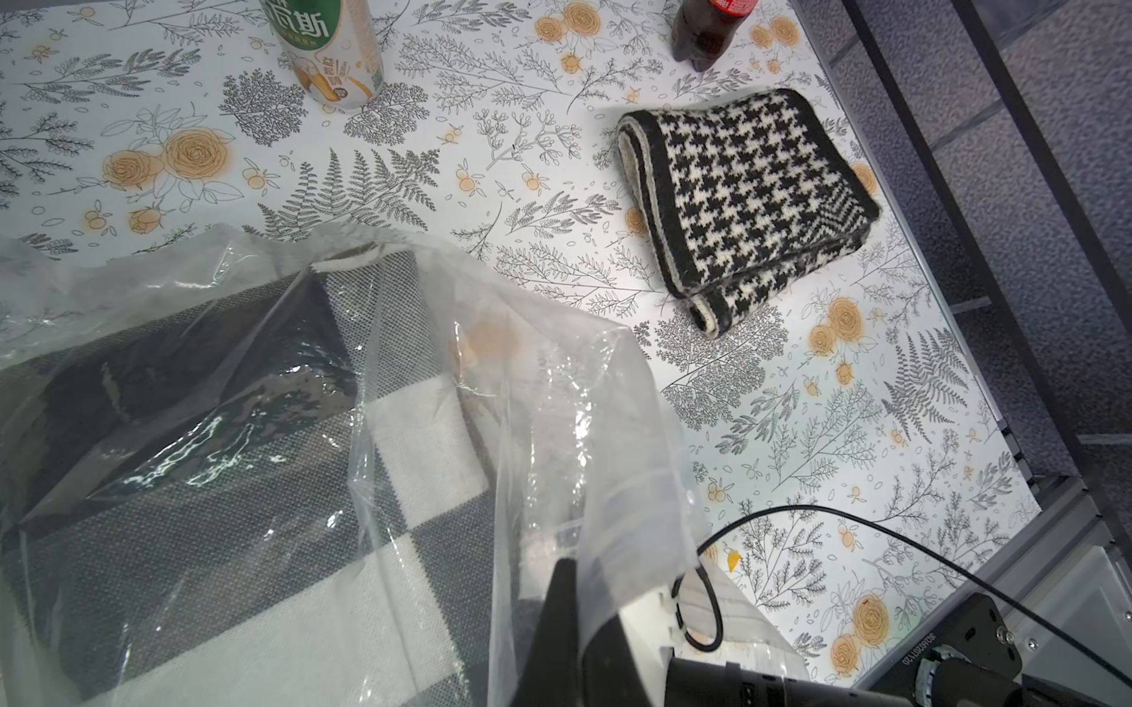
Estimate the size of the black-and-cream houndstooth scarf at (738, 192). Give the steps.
Actual size: about 17.7 cm
Edges: (686, 109), (793, 280)
Size in the image = sqrt((793 - 686)^2 + (280 - 109)^2) = 202 px
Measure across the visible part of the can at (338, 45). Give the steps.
Actual size: about 6.1 cm
Edges: (289, 59), (375, 35)
Size in the image = sqrt((375 - 289)^2 + (59 - 35)^2) = 89 px
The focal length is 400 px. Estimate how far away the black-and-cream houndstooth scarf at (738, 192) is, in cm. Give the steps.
Distance from the camera = focal length * actual size / size in the image = 400 * 17.7 / 202 = 35.0 cm
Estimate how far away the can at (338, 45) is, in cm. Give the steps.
Distance from the camera = focal length * actual size / size in the image = 400 * 6.1 / 89 = 27.4 cm
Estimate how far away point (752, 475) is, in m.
0.355
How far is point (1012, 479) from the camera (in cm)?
43.3
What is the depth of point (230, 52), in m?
0.313
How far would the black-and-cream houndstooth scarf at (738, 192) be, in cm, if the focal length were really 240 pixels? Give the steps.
Distance from the camera = focal length * actual size / size in the image = 240 * 17.7 / 202 = 21.0 cm
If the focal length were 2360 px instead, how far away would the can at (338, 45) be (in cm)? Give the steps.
Distance from the camera = focal length * actual size / size in the image = 2360 * 6.1 / 89 = 161.8 cm
